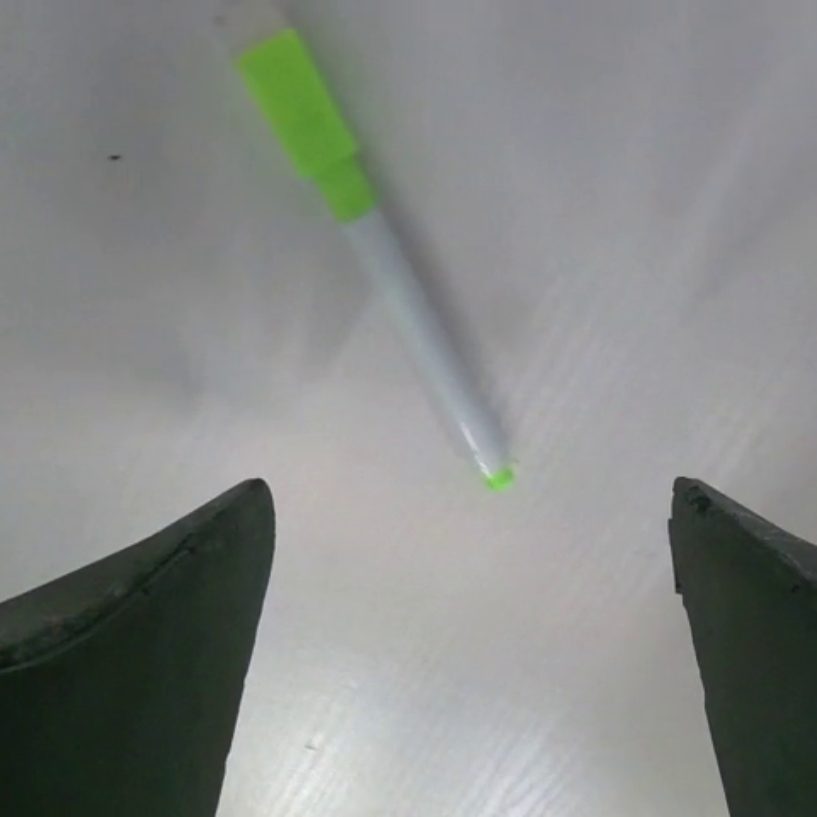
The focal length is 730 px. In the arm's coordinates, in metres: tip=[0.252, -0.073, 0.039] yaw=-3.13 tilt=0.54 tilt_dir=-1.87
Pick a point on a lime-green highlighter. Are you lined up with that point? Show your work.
Lime-green highlighter: at (276, 68)
Spot straight below the gripper: (449, 439)
Offset right in the picture ≈ -0.031 m
Offset up in the picture ≈ 0.081 m
Picture right, in the arm's axes = (cos(yaw), sin(yaw)) = (cos(-3.13), sin(-3.13)) = (-1.000, -0.012)
Picture up, in the arm's axes = (-sin(yaw), cos(yaw)) = (0.012, -1.000)
Move = offset right × picture right + offset up × picture up = -0.031 × (-1.000, -0.012) + 0.081 × (0.012, -1.000) = (0.032, -0.081) m
Goal = tip + move = (0.252, -0.073) + (0.032, -0.081) = (0.284, -0.154) m
Distance to move = √(0.032² + (-0.081)²) = 0.087 m
Lined up (within 0.02 m)? 0.087 ≥ 0.02, so no
